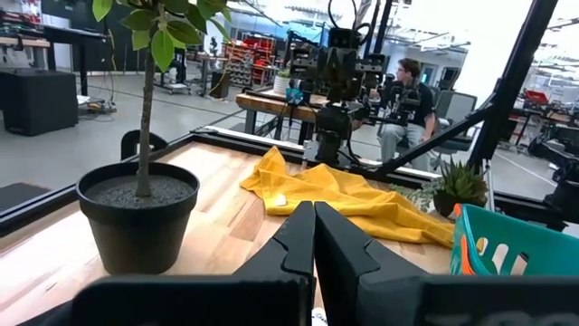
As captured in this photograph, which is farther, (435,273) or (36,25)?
(36,25)

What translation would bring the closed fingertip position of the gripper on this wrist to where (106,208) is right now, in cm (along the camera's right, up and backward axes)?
(-17.9, -2.0, -15.6)

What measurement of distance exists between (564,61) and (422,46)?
1.910 metres

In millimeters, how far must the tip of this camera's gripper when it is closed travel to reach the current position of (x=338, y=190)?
500

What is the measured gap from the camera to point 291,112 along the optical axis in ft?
6.039

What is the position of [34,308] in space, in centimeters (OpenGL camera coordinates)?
(-23.5, -13.1, -26.7)

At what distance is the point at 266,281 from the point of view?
0.035 meters

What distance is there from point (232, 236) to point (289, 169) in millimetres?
330

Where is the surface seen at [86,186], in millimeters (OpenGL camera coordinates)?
(-222, -22, -314)

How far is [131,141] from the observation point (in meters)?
0.637

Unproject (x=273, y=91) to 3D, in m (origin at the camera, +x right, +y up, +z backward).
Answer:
(-0.136, 0.569, -2.245)

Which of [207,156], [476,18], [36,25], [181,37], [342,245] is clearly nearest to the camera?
[342,245]

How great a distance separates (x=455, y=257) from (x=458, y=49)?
4861 millimetres

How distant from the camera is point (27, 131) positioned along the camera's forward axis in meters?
2.708

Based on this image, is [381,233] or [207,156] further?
[207,156]

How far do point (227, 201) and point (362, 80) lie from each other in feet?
1.147

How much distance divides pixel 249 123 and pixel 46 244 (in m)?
1.639

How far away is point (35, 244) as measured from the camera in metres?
0.338

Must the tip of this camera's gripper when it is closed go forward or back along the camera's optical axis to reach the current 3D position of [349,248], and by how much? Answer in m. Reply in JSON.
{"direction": "back", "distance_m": 0.040}

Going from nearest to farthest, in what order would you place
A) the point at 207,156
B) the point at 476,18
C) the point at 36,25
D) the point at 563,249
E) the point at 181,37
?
the point at 181,37, the point at 563,249, the point at 207,156, the point at 36,25, the point at 476,18

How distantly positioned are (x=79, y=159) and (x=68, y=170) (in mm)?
240

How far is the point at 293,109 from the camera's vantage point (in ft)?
6.012

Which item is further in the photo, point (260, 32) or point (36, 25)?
point (260, 32)

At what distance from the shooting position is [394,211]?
535 millimetres

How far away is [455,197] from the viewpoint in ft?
1.915

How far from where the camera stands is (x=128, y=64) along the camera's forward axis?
5.141 m

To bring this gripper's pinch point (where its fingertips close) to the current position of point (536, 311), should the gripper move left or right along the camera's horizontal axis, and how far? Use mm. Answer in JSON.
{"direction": "right", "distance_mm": 21}
